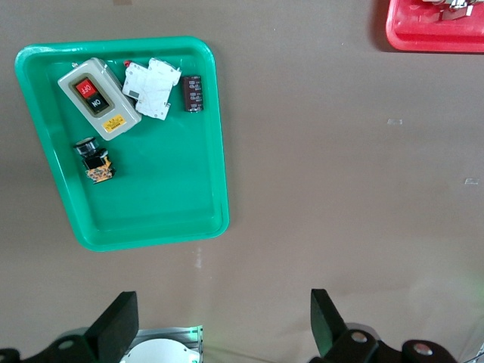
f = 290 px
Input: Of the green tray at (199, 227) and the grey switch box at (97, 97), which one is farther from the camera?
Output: green tray
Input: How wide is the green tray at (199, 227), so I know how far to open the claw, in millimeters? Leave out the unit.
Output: 263
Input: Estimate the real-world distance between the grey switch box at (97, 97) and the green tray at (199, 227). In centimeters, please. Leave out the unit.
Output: 27
